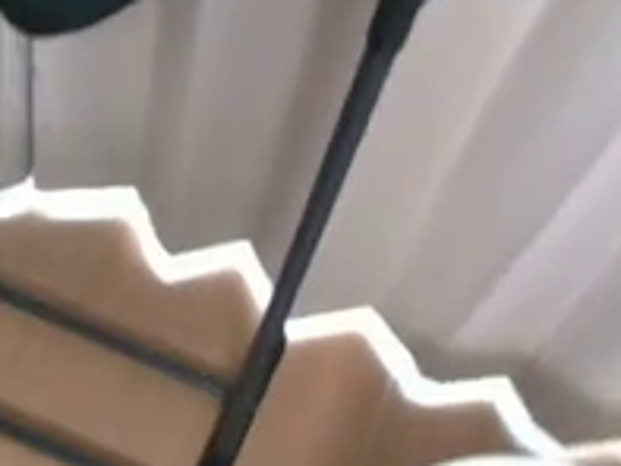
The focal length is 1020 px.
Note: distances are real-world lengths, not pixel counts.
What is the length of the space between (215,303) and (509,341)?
0.402 m

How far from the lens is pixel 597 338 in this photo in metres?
1.276

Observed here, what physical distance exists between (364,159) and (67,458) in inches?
20.34

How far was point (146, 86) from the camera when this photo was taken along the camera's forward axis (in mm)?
1232

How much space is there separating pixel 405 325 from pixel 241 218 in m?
0.269

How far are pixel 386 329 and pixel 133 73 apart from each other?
516mm

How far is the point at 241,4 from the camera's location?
3.445ft

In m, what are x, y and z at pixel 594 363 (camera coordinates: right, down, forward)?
(0.356, 0.165, 1.307)

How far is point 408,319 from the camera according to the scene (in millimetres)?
1405

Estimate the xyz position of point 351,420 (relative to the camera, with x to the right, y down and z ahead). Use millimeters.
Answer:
(54, 252, 1396)

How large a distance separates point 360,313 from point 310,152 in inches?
13.23

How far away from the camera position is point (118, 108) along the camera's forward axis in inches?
50.09

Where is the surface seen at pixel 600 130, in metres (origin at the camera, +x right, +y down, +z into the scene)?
(0.278, -0.099, 0.993)

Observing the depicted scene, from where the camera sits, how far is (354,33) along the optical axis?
1.038 m

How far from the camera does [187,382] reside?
135.8 centimetres

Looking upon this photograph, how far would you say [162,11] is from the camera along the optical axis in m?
1.108

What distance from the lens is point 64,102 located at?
1247 millimetres

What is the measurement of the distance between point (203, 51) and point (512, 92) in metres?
0.327
